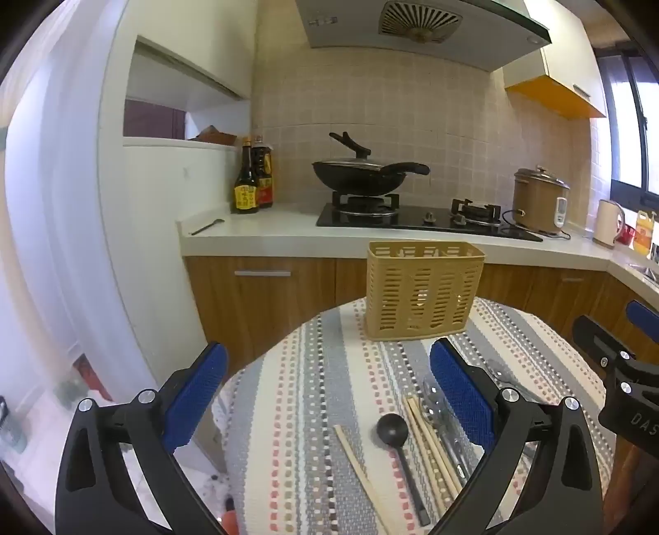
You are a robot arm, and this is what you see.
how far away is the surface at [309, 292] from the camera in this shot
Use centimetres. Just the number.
61.4
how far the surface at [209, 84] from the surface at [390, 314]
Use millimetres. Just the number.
926
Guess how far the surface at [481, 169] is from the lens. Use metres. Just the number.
0.975
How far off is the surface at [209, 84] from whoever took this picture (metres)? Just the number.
0.633
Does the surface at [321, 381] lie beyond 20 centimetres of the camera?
Yes.
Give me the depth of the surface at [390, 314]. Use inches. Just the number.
14.6
